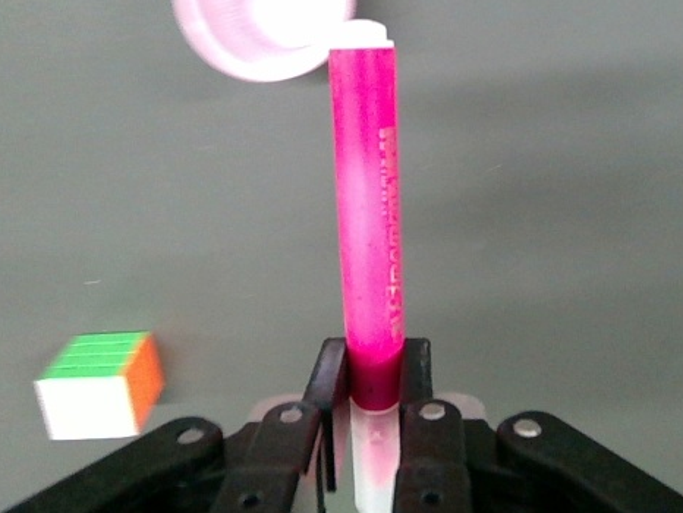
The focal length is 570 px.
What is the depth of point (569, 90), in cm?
43.6
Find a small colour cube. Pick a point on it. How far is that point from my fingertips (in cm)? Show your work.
Where the fingertips would meet: pixel (377, 396), depth: about 16.4 cm
Small colour cube: pixel (97, 389), depth: about 43.9 cm
Forward = object depth - fingertip depth = 43.9 - 16.4 = 27.5 cm
Right of the fingertips: about -23.6 cm
Down from the fingertips: about 9.9 cm
Straight-line distance = sqrt(forward^2 + right^2 + down^2) = sqrt(27.5^2 + (-23.6)^2 + 9.9^2) = 37.6 cm
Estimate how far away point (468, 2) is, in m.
0.41
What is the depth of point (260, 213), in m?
0.46
